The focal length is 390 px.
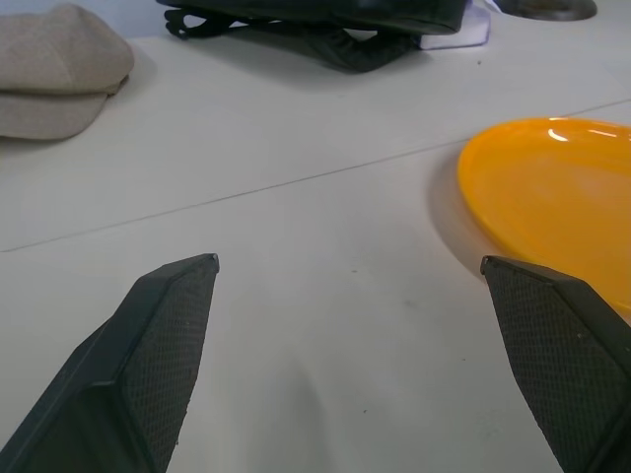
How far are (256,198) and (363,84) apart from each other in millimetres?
209

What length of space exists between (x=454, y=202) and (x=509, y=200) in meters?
0.034

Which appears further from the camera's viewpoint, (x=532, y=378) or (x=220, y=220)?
(x=220, y=220)

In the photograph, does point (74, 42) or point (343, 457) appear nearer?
point (343, 457)

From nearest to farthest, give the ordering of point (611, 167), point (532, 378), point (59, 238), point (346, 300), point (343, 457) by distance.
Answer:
point (532, 378) < point (343, 457) < point (346, 300) < point (59, 238) < point (611, 167)

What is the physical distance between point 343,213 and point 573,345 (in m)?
0.184

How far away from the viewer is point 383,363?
0.169m

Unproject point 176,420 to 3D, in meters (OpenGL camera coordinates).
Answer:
(-0.026, -0.034, -0.073)

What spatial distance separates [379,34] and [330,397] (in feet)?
1.277

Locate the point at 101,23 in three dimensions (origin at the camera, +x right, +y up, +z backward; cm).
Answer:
(-21.2, 21.3, -38.0)

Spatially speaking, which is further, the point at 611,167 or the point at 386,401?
the point at 611,167

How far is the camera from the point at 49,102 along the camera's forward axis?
1.046 ft

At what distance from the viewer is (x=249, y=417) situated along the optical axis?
152mm

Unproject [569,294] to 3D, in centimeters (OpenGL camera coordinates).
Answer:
(4.7, -1.0, -7.2)

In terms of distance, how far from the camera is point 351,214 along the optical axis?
0.806 feet

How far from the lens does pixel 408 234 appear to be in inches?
9.13

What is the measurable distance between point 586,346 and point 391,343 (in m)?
0.115

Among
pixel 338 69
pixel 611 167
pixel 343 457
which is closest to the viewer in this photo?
pixel 343 457

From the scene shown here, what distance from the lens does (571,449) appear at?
0.068 metres

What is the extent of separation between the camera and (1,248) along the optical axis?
22.2cm

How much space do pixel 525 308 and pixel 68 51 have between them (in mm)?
381

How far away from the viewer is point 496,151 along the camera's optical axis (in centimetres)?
28.1

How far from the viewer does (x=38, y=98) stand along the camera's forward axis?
0.315 meters
